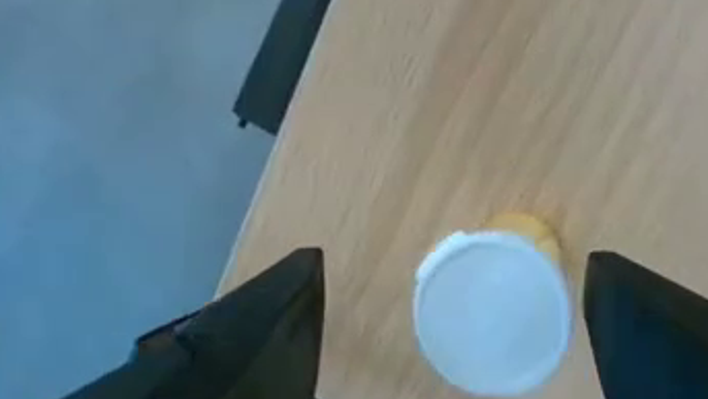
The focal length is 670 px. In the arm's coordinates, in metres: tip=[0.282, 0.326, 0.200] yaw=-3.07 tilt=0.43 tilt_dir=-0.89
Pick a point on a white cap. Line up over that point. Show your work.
White cap: pixel (490, 313)
Spot straight below the gripper: (469, 283)
Gap right in the picture ≈ 0.003 m
Gap up in the picture ≈ -0.005 m
Picture right, in the arm's axes = (cos(yaw), sin(yaw)) = (cos(-3.07), sin(-3.07)) = (-0.997, -0.072)
Picture up, in the arm's axes = (-sin(yaw), cos(yaw)) = (0.072, -0.997)
Move = gap right × picture right + gap up × picture up = 0.003 × (-0.997, -0.072) + (-0.005) × (0.072, -0.997) = (-0.003, 0.005) m
New position = tip + move = (0.282, 0.326) + (-0.003, 0.005) = (0.279, 0.331) m
Length of the move = √((-0.003)² + 0.005²) = 0.006 m
Lined up before the move (within 0.02 m)? 0.006 < 0.02, so yes
